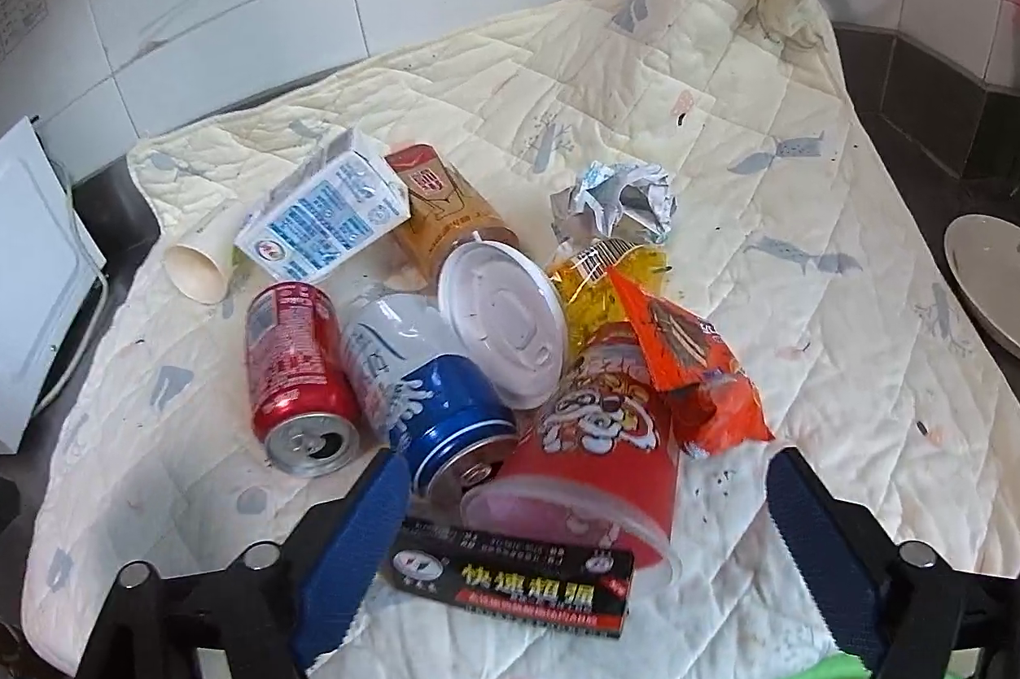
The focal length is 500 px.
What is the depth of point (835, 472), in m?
0.235
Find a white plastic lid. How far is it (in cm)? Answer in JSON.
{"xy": [502, 330], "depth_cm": 27.7}
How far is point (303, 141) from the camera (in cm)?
44.0
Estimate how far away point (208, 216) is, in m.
0.351
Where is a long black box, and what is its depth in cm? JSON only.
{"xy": [511, 588], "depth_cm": 18.0}
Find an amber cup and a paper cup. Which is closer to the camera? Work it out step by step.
Amber cup: at (445, 209), depth ≈ 30.9 cm
Paper cup: at (194, 267), depth ≈ 34.8 cm
Depths: 30.9 < 34.8
Closer to the camera: amber cup
